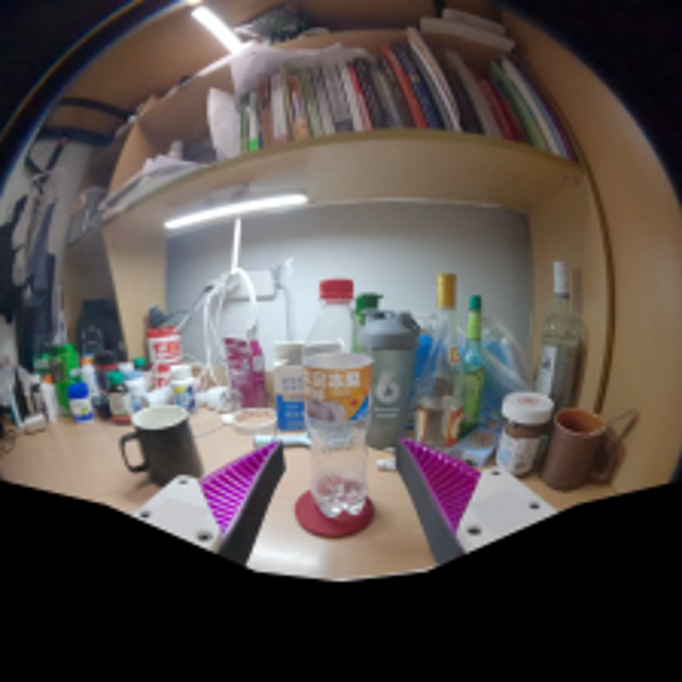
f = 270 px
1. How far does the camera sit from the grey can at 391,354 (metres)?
0.385 metres or so.
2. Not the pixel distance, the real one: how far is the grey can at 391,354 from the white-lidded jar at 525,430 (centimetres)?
My estimate is 22.5 centimetres.
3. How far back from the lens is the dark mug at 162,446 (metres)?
The dark mug at 162,446 sits about 0.255 metres away.
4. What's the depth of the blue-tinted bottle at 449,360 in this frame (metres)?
Roughly 0.372 metres from the viewpoint.
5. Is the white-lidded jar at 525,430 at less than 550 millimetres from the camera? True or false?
True.
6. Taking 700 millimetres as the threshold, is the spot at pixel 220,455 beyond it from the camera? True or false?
False.
